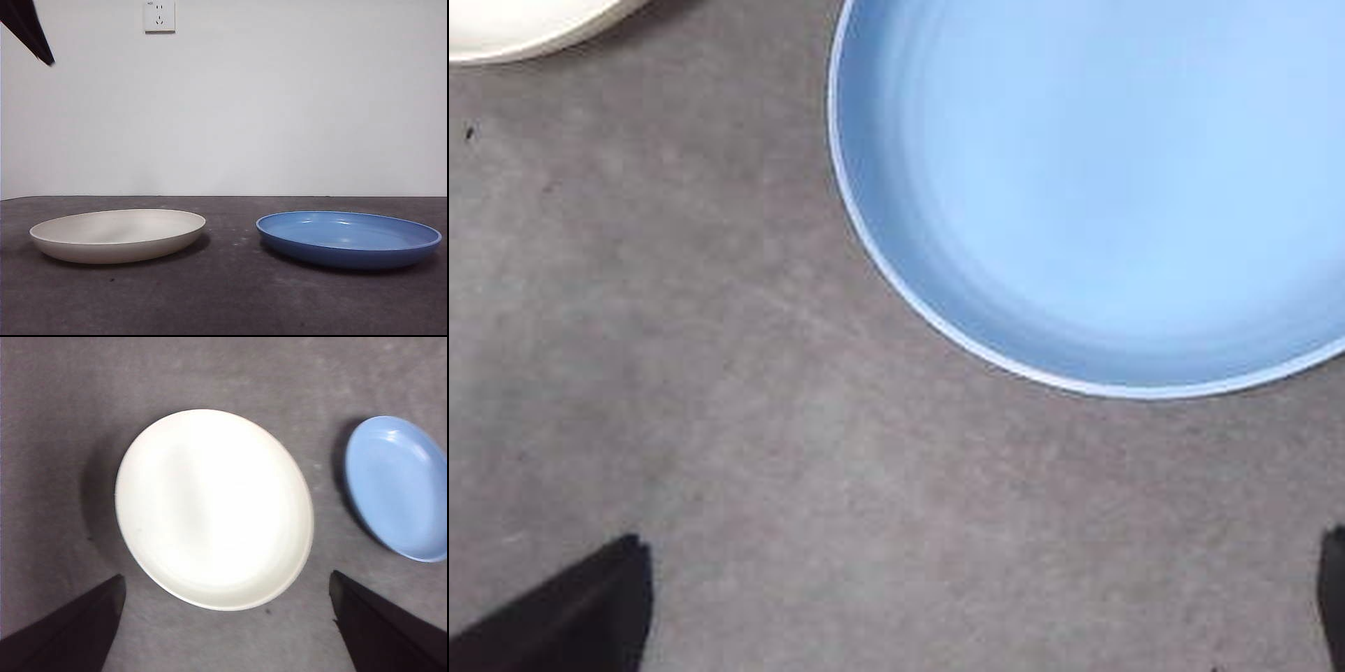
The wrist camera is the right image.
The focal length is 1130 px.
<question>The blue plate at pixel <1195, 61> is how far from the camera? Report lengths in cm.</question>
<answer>Depth: 33.0 cm.</answer>
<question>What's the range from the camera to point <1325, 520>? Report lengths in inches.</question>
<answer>Its depth is about 11.5 in.</answer>
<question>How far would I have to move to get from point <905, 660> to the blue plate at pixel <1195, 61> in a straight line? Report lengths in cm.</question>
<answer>About 19.3 cm, straight-line.</answer>
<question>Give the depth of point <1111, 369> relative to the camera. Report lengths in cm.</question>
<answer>Roughly 30.9 cm from the viewpoint.</answer>
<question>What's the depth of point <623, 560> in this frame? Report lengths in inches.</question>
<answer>Point <623, 560> sits about 4.6 in away.</answer>
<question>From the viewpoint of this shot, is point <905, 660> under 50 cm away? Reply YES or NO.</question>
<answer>YES</answer>
